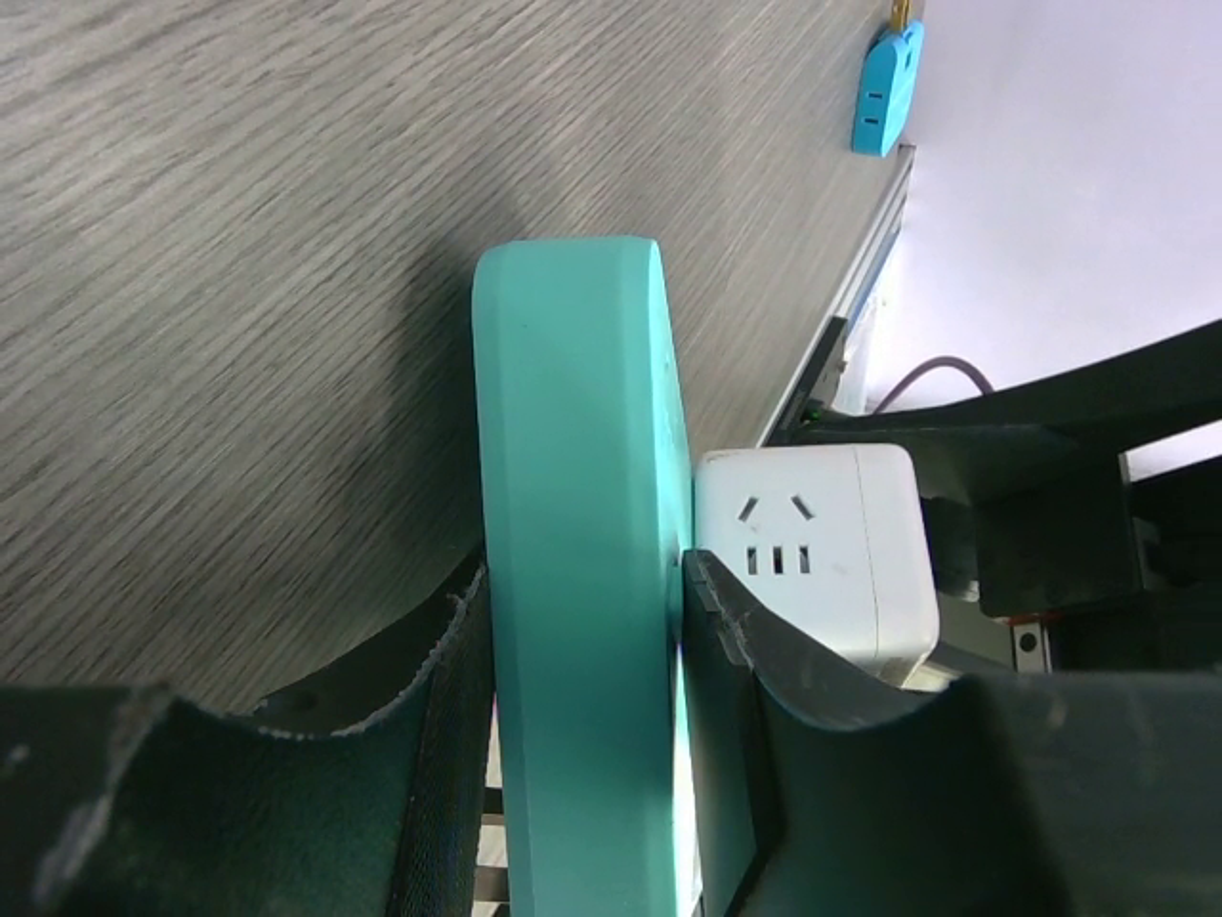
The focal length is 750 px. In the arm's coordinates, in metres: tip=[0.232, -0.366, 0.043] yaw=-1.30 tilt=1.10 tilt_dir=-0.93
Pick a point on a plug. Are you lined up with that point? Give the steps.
Plug: pixel (816, 526)
Going straight down, the gripper lands at: (463, 509)
Error right in the image ≈ 0.051 m
Error up in the image ≈ -0.014 m
Image right, in the arm's axes = (cos(yaw), sin(yaw)) = (cos(-1.30), sin(-1.30)) = (0.267, -0.964)
Image up, in the arm's axes = (-sin(yaw), cos(yaw)) = (0.964, 0.267)
Move = error right × image right + error up × image up = 0.051 × (0.267, -0.964) + (-0.014) × (0.964, 0.267) = (0.000, -0.053) m
New position = tip + move = (0.232, -0.366) + (0.000, -0.053) = (0.232, -0.419) m
Distance to move = √(0.000² + (-0.053)²) = 0.053 m
Lined up (within 0.02 m)? 0.053 ≥ 0.02, so no
